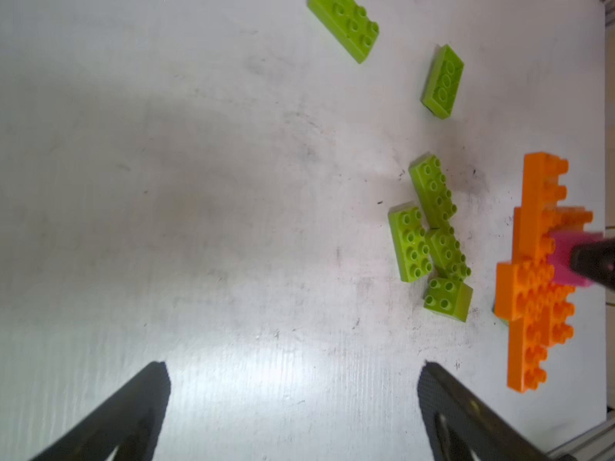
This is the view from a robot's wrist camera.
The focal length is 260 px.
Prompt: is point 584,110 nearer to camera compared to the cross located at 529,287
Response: No

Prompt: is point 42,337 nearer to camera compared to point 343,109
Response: Yes

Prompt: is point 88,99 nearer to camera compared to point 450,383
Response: No

